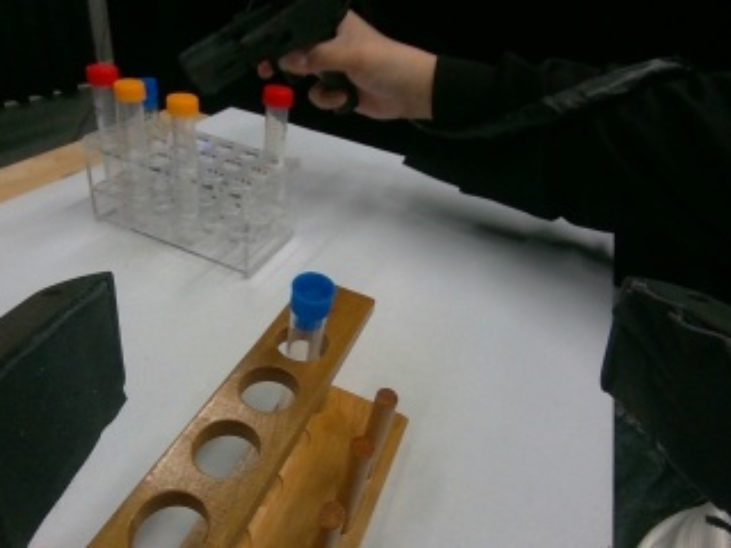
### For the wooden test-tube rack seen at (295,498) and the blue cap seen at (314,288), which is farther from the camera?
The wooden test-tube rack.

